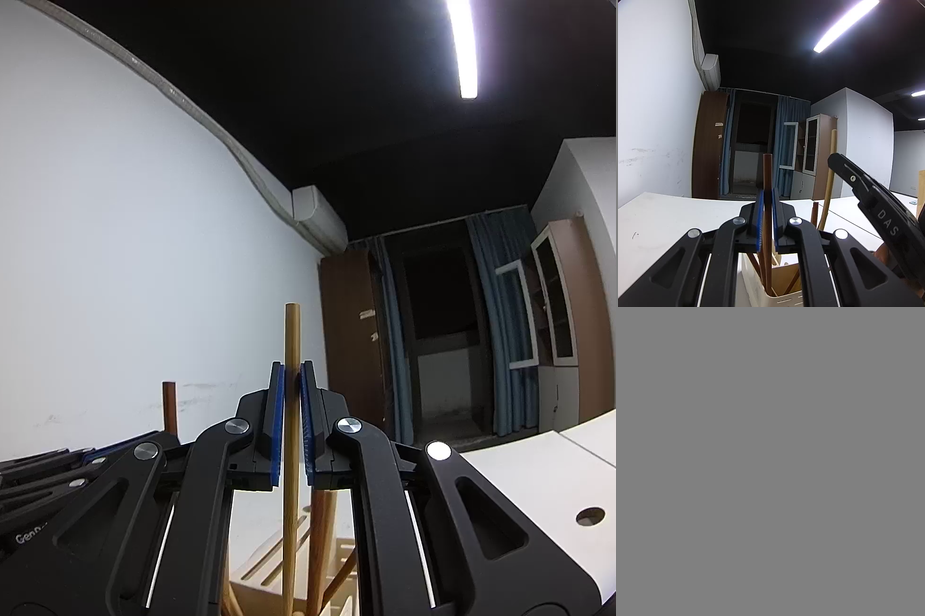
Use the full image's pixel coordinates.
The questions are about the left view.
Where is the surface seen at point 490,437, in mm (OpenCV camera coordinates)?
(1780, 1259, 2225)

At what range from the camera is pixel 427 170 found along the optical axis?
2.225 meters

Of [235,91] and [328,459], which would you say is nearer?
[328,459]

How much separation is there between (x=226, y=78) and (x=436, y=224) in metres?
2.601

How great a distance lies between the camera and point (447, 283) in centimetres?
298.3

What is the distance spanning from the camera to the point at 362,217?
2.905 meters

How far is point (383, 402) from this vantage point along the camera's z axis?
2054mm

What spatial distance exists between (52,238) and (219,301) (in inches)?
29.11

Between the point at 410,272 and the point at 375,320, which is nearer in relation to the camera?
the point at 375,320

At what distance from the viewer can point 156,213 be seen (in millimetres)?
919

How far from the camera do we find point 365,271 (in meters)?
2.271

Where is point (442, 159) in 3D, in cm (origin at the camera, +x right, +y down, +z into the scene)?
(118.0, -125.2, 208.6)

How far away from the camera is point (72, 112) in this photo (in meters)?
0.552

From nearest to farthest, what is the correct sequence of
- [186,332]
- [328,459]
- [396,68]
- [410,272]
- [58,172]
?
[328,459] → [58,172] → [186,332] → [396,68] → [410,272]

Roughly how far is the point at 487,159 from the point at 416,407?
8.273ft

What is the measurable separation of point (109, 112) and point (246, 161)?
0.963m

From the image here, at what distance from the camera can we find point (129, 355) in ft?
2.377

